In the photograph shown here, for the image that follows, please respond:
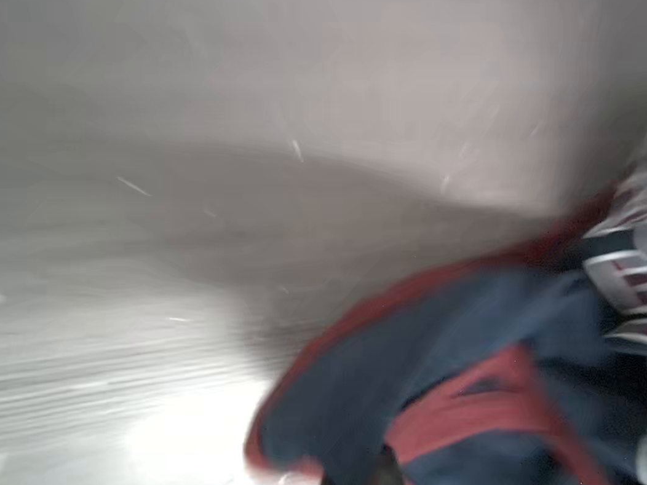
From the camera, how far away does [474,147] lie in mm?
185

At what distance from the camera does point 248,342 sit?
0.17 m

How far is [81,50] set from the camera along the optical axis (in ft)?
0.48

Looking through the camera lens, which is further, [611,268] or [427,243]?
[427,243]

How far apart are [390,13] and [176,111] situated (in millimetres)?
94

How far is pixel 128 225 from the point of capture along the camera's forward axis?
0.15 metres

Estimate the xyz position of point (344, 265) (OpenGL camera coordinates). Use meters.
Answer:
(0.010, -0.009, -0.175)

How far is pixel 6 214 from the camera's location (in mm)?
146

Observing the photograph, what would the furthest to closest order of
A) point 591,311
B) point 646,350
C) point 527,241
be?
1. point 527,241
2. point 591,311
3. point 646,350

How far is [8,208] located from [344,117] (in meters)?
0.12

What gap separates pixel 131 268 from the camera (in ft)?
0.51

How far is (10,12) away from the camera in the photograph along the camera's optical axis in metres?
0.14

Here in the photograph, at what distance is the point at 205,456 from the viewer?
169 millimetres

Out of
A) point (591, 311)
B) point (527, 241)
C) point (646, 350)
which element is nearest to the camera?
point (646, 350)

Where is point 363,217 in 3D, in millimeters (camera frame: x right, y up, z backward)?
(18, 10, -175)

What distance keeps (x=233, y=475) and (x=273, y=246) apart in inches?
3.52

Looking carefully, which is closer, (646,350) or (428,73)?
(646,350)

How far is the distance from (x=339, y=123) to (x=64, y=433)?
0.491 ft

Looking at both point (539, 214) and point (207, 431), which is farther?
point (539, 214)

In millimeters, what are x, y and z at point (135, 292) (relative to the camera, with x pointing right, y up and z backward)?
(-68, -17, -158)

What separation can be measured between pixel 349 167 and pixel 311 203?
2.2 cm

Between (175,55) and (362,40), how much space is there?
0.238ft

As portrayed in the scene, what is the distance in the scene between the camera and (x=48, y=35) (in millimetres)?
144
